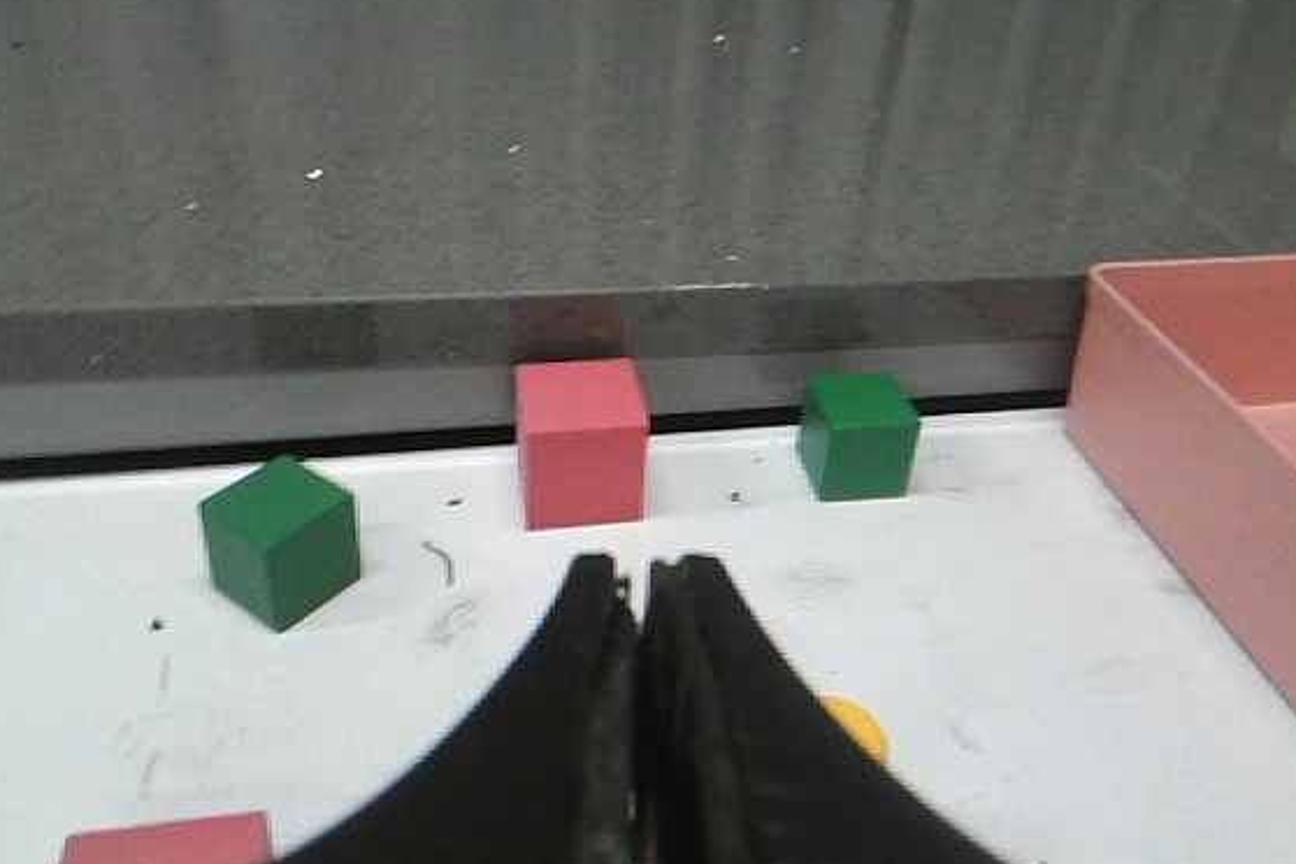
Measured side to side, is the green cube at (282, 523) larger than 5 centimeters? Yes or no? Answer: Yes.
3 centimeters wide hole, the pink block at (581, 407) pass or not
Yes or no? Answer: No.
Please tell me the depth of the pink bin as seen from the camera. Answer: Around 49.0 centimeters.
